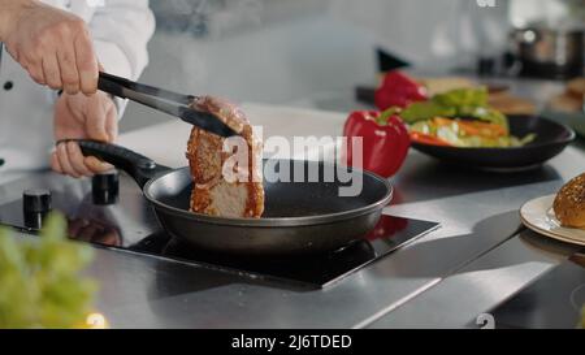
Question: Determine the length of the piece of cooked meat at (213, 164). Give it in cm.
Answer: 13.2 cm

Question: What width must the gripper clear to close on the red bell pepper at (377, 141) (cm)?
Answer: 9.0 cm

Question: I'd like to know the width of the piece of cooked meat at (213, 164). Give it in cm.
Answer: 7.8 cm

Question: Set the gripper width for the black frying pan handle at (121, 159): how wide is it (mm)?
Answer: 25 mm

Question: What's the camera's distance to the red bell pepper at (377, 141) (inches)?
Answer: 79.6 in

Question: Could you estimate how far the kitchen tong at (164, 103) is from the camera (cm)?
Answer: 168.5 cm

